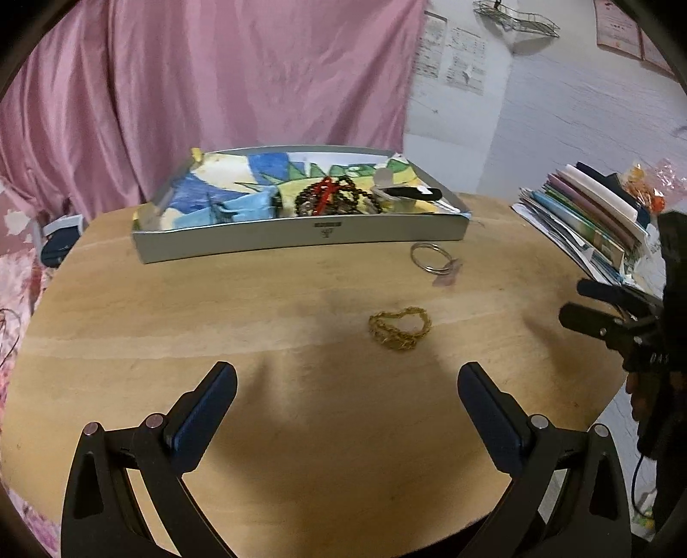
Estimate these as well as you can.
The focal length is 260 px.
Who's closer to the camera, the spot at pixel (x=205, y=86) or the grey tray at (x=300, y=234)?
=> grey tray at (x=300, y=234)
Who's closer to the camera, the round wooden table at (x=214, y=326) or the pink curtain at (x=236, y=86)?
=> round wooden table
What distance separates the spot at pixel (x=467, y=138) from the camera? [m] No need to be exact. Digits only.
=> 0.90
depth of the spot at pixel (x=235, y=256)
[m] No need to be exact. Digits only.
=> 0.22
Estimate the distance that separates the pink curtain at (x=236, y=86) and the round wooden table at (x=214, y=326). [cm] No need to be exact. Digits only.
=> 79
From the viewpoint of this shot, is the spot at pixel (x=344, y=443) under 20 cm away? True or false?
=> true
